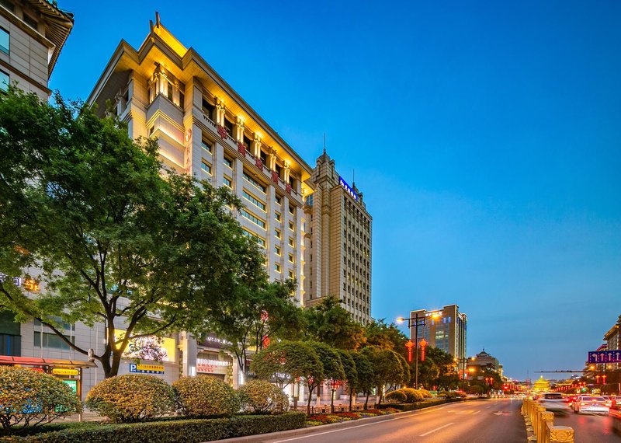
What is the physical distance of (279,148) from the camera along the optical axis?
62.2m

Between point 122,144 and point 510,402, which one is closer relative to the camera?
point 122,144

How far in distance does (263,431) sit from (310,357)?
5.12 meters

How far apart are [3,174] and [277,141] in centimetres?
5021

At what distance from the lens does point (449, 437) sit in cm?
1569

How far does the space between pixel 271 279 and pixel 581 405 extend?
3760cm

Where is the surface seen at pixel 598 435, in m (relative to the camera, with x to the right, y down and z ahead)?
(12.55, 9.31, 17.17)

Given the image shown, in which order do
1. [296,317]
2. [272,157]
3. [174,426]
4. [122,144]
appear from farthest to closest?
[272,157] → [296,317] → [122,144] → [174,426]

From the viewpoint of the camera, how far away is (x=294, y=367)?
739 inches

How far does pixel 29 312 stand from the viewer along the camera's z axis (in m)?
15.0

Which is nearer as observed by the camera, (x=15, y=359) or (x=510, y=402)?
(x=15, y=359)

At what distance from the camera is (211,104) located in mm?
50812

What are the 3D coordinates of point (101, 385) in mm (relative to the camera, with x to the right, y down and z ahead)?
(-5921, 4647, 11164)

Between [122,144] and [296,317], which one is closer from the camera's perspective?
[122,144]

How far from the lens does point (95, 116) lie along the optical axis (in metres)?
13.9

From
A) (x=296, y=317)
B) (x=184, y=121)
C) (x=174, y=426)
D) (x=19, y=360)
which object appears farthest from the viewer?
(x=184, y=121)

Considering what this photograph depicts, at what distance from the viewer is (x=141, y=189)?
1343 cm

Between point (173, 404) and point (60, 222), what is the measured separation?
6.68 meters

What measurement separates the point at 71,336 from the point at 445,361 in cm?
5728

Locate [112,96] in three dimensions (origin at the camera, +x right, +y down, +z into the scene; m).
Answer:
(-25.60, -16.08, 50.91)

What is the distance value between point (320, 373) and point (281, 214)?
43418 millimetres

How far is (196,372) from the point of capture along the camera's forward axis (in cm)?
4091

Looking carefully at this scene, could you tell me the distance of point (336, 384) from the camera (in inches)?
1022
